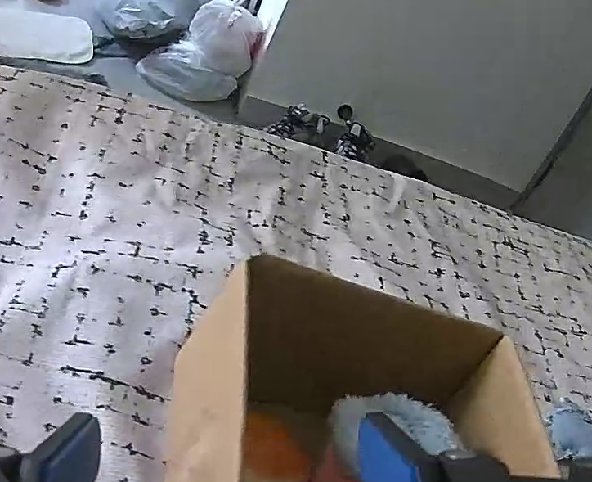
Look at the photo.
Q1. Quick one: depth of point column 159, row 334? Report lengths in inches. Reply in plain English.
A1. The z-distance from the camera to point column 159, row 334 is 13.9 inches.

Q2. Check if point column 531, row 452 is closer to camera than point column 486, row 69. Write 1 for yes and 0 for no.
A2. 1

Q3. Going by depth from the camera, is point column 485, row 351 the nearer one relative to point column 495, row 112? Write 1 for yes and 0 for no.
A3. 1

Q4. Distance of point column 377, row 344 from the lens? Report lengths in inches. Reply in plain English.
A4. Judging by eye, point column 377, row 344 is 12.4 inches from the camera.

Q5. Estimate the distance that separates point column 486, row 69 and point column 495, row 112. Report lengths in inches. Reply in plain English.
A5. Point column 486, row 69 and point column 495, row 112 sit about 5.7 inches from each other.

